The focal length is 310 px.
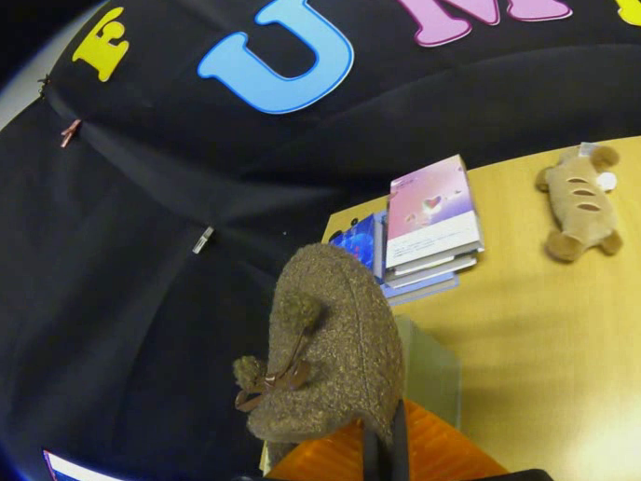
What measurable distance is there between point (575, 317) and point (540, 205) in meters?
0.25

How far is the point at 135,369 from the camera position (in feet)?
2.39

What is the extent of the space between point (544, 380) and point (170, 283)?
1.03 meters

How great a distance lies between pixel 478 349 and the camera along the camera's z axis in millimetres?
369

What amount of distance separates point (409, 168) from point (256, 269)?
2.256ft

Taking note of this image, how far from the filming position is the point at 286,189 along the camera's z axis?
94.4 centimetres

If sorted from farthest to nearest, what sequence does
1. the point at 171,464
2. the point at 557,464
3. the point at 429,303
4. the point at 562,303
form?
the point at 171,464 > the point at 429,303 > the point at 562,303 > the point at 557,464

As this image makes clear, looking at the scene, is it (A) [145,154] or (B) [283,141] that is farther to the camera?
(A) [145,154]

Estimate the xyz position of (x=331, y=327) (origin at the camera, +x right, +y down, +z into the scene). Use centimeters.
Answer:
(0.4, 4.8, 14.3)

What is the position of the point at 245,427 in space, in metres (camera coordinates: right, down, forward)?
(-0.284, 0.664, 0.795)

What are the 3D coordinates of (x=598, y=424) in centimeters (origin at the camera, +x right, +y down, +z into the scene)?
(29.7, 22.9, 16.7)

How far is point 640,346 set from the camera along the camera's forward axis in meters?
0.18

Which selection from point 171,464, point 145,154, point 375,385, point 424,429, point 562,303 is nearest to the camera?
point 424,429

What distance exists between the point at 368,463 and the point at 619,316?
38.6 cm

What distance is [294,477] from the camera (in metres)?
0.07

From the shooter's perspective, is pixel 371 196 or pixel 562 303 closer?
pixel 562 303

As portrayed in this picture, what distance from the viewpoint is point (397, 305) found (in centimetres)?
53.0

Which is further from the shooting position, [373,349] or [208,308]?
[208,308]

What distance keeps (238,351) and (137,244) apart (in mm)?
542

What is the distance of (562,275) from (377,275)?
0.30m

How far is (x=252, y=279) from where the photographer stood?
1096 mm

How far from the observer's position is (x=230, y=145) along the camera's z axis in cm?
84.0

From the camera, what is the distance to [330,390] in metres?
0.12
